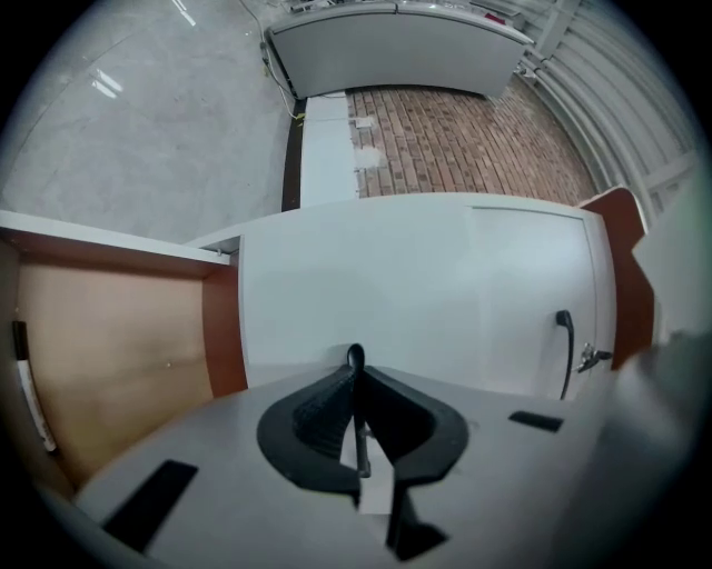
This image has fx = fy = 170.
Of the two, pixel (316, 189) and pixel (264, 345), the farther is pixel (316, 189).
The real-world distance between pixel (316, 189) and pixel (362, 262) is approximately 28.6 in.
From the lens, pixel (362, 262) is about 4.6 in away.
As far as I can tell, pixel (501, 247) is 4.1 in from the camera.
Pixel (441, 206) is at a depth of 4.5 in.
Pixel (270, 268) is at a depth of 4.9 in.
